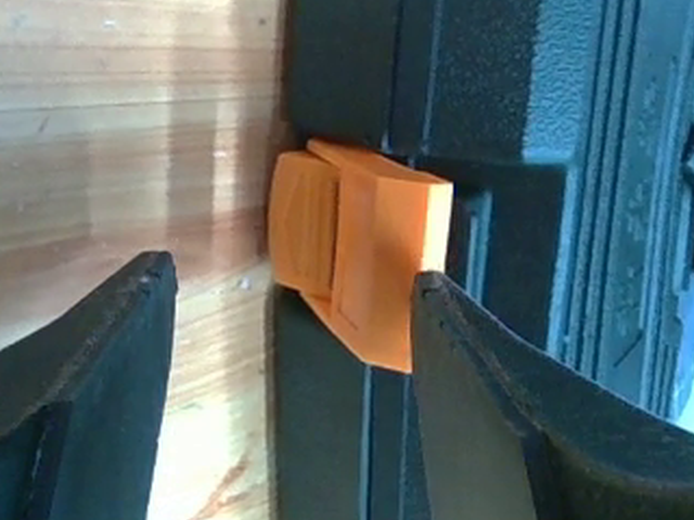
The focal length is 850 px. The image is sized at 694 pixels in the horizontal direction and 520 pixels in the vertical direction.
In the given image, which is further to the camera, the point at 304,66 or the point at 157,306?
the point at 304,66

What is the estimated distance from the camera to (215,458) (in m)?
0.201

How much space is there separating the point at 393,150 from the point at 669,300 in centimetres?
12.8

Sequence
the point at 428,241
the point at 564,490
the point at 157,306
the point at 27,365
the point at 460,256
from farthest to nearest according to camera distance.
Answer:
1. the point at 460,256
2. the point at 428,241
3. the point at 157,306
4. the point at 27,365
5. the point at 564,490

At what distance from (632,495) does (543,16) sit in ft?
0.401

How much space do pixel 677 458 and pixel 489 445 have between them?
0.073 feet

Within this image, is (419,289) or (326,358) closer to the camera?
(419,289)

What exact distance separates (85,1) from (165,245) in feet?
0.172

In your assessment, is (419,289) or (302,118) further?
(302,118)

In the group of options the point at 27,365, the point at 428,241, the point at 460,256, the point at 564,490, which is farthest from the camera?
the point at 460,256

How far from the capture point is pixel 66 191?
0.482 ft

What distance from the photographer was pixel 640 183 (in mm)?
214

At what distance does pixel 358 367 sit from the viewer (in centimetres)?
18.8

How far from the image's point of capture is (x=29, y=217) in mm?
142

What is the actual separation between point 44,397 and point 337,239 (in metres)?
0.091

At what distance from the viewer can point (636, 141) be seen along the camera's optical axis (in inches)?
8.01

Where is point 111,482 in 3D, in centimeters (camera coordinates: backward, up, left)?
(-10.5, -2.7, 2.9)

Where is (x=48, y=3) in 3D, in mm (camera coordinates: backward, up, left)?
(-135, 43, 50)

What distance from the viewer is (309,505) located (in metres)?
0.212

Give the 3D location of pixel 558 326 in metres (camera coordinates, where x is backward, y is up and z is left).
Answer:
(-0.182, -0.013, -0.044)

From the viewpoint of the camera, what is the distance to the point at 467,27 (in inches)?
6.43

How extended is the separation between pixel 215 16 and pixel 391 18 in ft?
0.117

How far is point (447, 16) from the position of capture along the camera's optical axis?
0.165 meters
